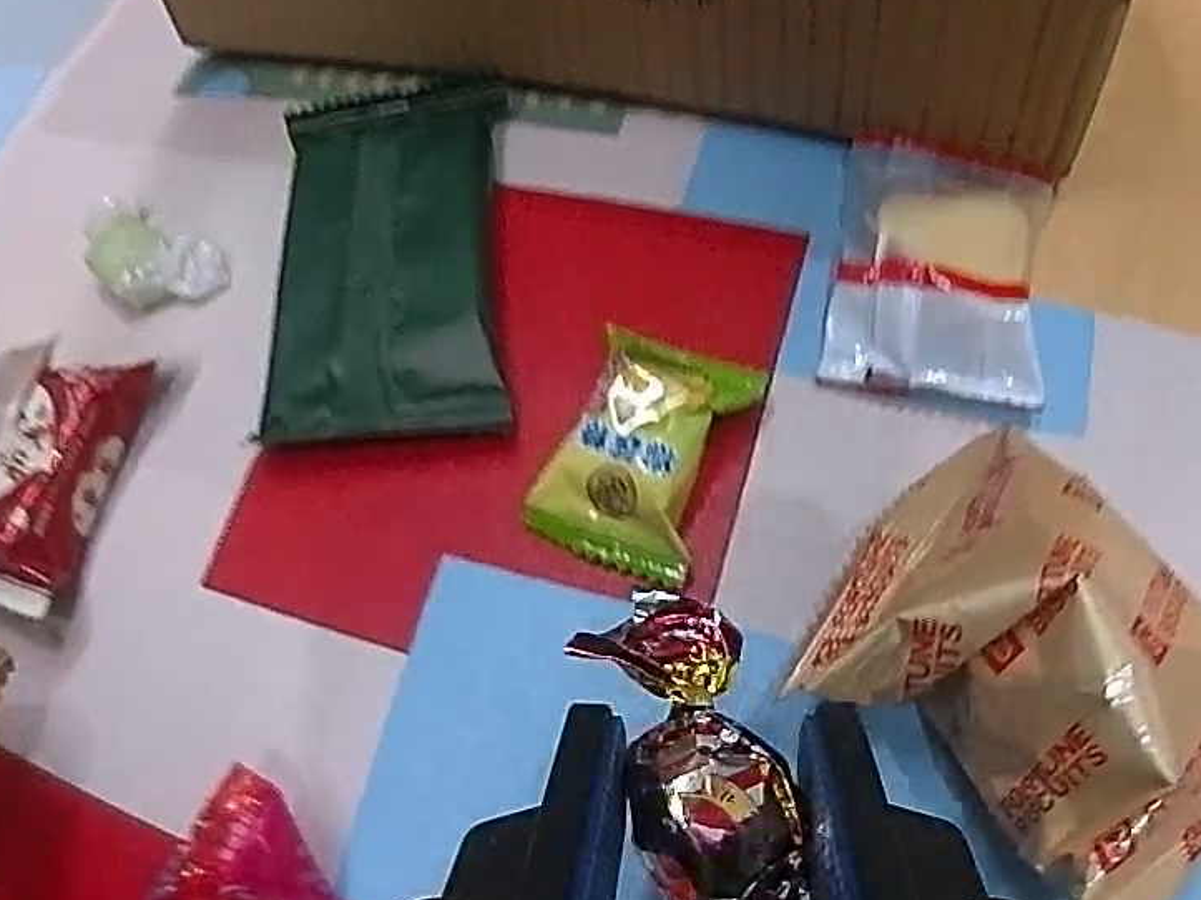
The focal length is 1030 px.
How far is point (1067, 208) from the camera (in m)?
0.216
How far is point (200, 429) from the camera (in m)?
0.200
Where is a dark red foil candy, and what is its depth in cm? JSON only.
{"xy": [713, 817], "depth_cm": 10.7}
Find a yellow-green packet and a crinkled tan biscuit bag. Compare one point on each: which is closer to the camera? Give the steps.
Yellow-green packet: at (637, 445), depth ~ 17.8 cm
Crinkled tan biscuit bag: at (1047, 661), depth ~ 13.3 cm
Compare the depths: 13.3 < 17.8
Closer to the camera: crinkled tan biscuit bag
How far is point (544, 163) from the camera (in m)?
0.227
